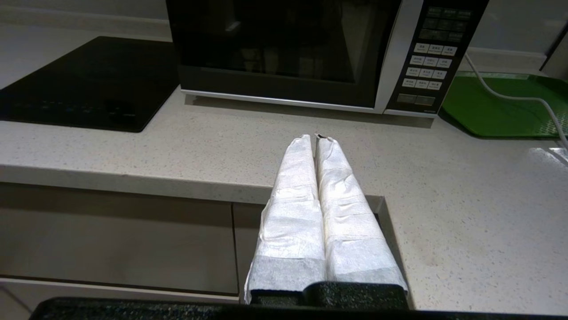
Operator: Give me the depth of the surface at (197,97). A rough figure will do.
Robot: Depth: 582mm.
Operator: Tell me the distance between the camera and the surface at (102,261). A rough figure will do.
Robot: I'd say 599mm.
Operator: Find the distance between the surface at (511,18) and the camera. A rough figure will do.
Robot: It's 808mm away.
